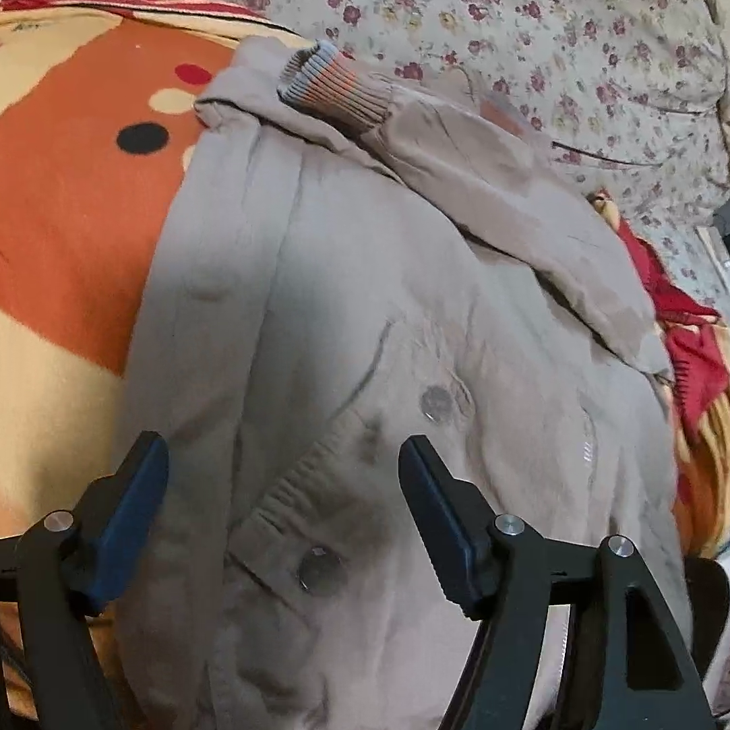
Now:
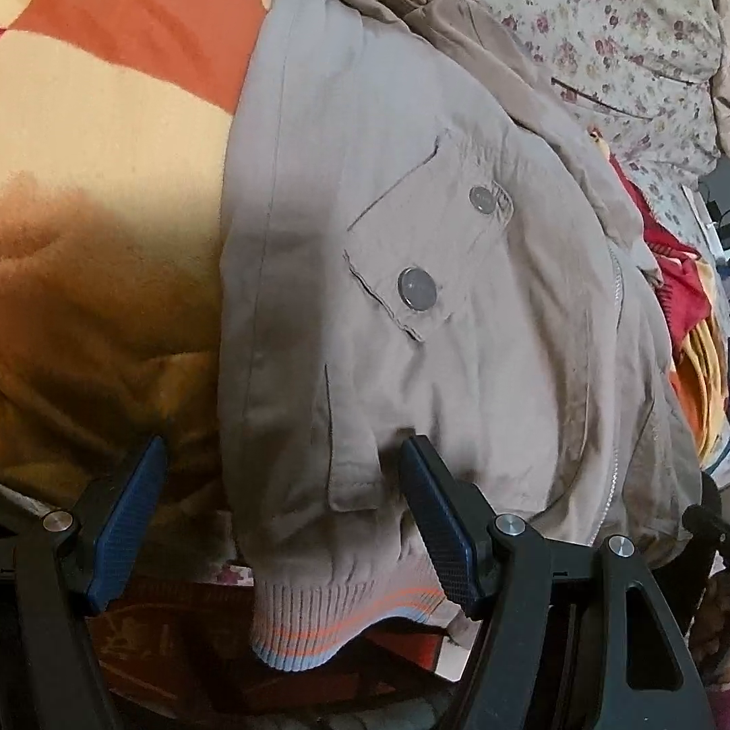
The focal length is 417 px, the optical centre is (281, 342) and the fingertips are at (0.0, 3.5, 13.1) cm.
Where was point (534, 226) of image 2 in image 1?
[495, 432]
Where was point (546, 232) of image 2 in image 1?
[510, 438]
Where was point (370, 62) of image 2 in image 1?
[305, 232]
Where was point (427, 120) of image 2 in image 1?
[374, 308]
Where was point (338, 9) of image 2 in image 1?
[271, 151]
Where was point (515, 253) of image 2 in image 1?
[472, 461]
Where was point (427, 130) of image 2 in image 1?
[372, 326]
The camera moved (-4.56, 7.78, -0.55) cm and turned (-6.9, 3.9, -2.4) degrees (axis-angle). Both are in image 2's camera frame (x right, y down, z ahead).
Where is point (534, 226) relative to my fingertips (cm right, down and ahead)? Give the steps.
Match in image 1: (495, 432)
Lens distortion: too large to triangulate
Depth ≈ 17.2 cm
Right of the camera ≈ 12.4 cm
Down from the camera ≈ -5.7 cm
From the fingertips = (right, down, depth) - fingertips = (12.4, -5.7, 17.2) - (0.0, 3.5, 13.1) = (12.4, -9.2, 4.1) cm
Is that point where the fingertips would close? no
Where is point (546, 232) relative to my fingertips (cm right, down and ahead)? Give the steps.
Match in image 1: (510, 438)
Lens distortion: too large to triangulate
Depth ≈ 16.9 cm
Right of the camera ≈ 13.0 cm
Down from the camera ≈ -5.4 cm
From the fingertips = (right, down, depth) - fingertips = (13.0, -5.4, 16.9) - (0.0, 3.5, 13.1) = (13.0, -8.9, 3.8) cm
Is that point where the fingertips would close? no
